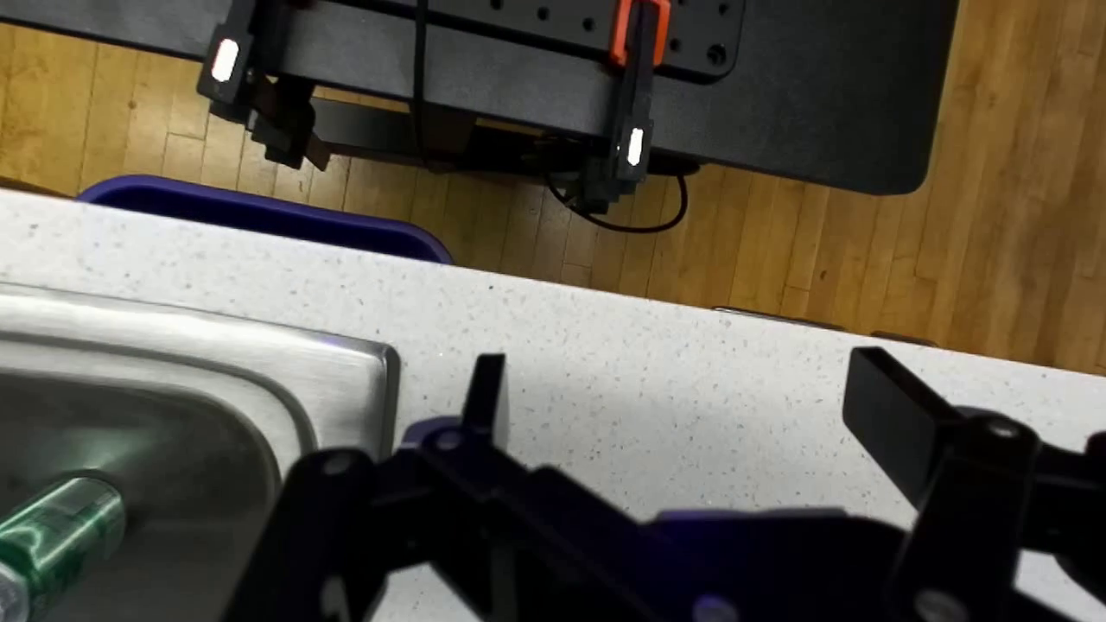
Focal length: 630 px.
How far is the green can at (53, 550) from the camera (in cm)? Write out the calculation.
True size ≈ 3.6 cm
Edge pixels: (17, 510), (78, 578)
Apparent size = √((78 - 17)² + (578 - 510)²) = 91 px
Depth = focal length × true size / apparent size = 630 × 3.6 / 91 = 24.9 cm
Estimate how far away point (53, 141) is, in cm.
112.3
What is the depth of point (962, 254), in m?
1.525
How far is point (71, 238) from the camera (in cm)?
27.7
